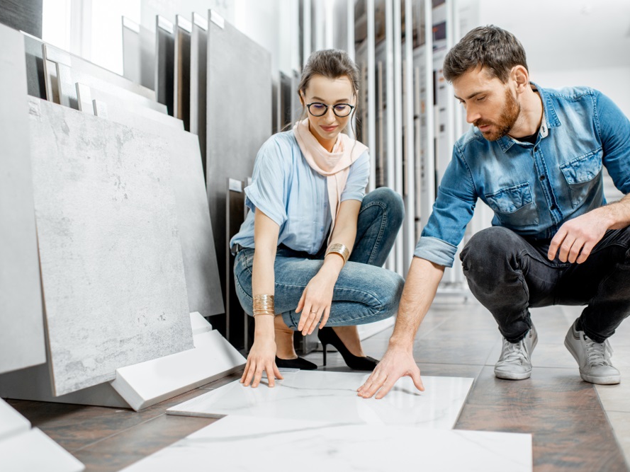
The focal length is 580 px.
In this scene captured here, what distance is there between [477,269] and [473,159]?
1.03ft

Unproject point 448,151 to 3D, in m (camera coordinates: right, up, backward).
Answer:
(0.86, 0.55, -3.75)

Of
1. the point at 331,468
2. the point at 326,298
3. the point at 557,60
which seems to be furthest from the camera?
the point at 557,60

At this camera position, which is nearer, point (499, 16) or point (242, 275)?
point (242, 275)

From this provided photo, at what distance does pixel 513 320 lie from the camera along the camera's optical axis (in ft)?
5.34

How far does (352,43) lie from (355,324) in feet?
6.69

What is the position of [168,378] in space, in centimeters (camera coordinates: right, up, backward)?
(-36, -35, -143)

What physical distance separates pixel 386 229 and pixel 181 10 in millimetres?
1272

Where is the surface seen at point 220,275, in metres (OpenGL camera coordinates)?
(-0.34, -0.14, -2.08)

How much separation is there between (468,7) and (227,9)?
2.47m

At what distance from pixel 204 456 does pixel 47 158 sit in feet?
2.29

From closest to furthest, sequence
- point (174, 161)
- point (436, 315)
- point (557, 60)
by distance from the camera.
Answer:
point (174, 161) → point (436, 315) → point (557, 60)

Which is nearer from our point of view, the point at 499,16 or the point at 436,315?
the point at 436,315

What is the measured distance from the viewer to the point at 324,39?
3.12m

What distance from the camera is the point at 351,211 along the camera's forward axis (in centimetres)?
174

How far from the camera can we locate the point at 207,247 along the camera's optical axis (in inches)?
75.8

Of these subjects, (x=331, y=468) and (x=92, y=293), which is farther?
(x=92, y=293)

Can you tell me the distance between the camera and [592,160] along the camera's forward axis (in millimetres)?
1570

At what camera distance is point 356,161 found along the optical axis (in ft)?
6.04

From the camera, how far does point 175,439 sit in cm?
108

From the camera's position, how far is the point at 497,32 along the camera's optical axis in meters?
1.51

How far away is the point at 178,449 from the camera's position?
0.99 m

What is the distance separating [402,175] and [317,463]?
9.56 ft
